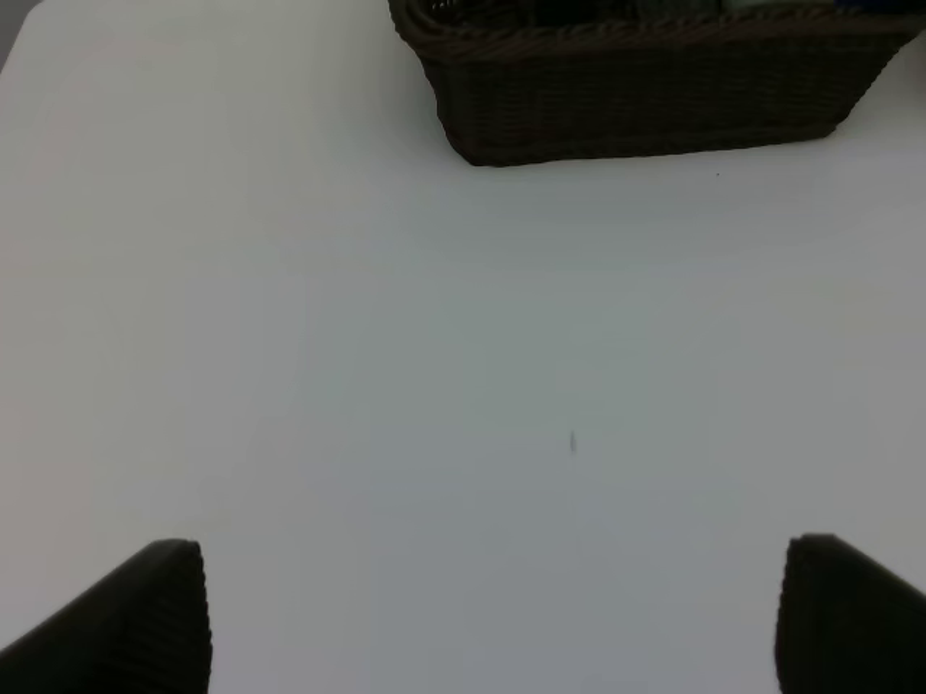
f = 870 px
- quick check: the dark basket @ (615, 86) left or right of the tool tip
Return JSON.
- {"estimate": "right"}
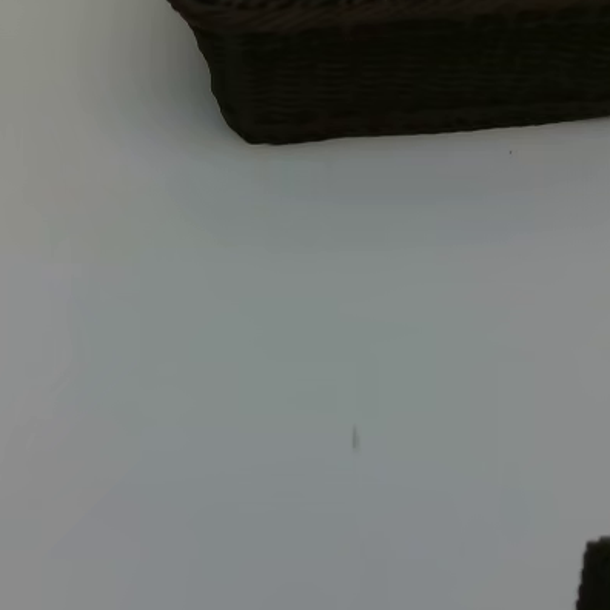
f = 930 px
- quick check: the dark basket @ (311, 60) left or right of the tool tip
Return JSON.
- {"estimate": "right"}
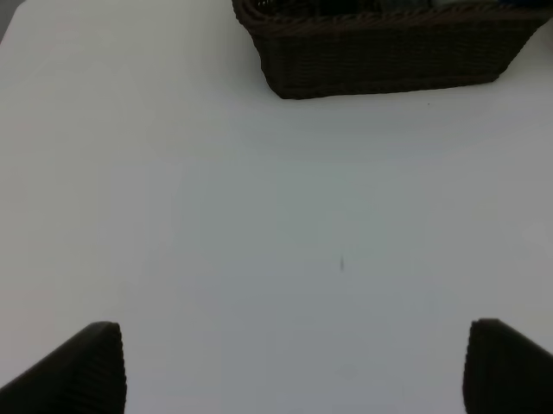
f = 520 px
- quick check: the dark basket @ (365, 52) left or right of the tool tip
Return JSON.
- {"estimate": "right"}
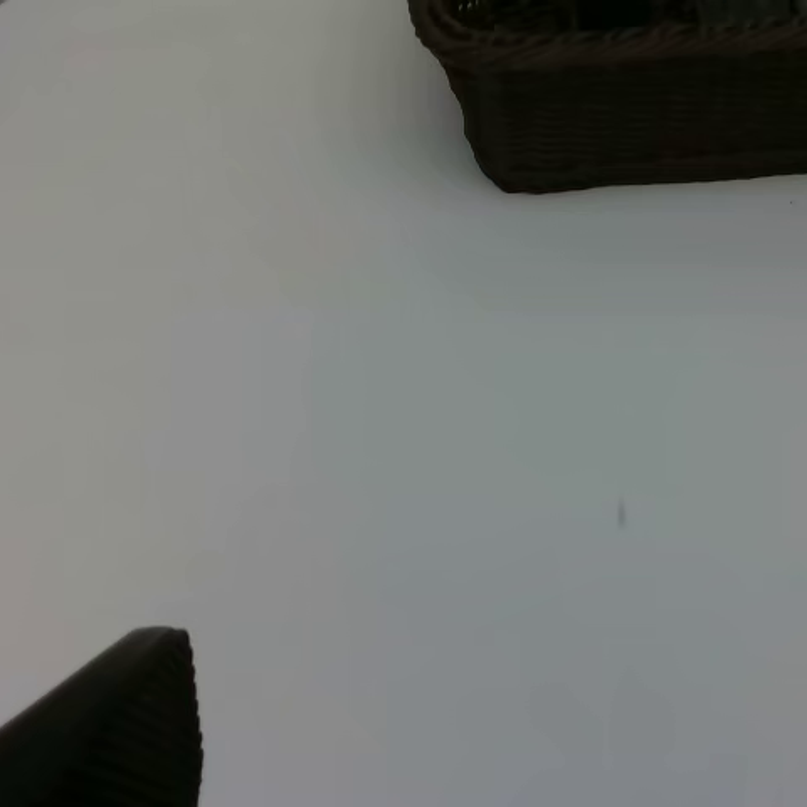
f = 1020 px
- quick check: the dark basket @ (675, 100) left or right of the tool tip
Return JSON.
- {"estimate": "right"}
